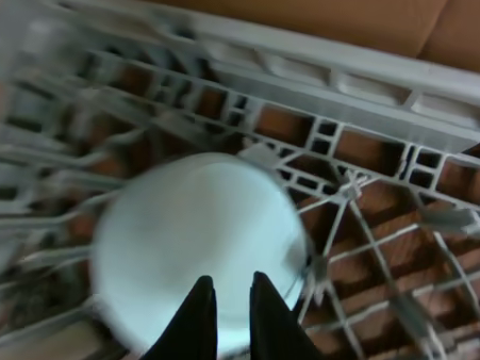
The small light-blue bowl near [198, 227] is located 89 millimetres from the end effector's fingertips.
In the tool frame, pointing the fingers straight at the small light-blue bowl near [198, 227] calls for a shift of 15 millimetres to the left and 29 millimetres down.
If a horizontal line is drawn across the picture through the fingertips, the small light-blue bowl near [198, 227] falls above it.
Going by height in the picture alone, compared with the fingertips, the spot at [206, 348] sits lower.
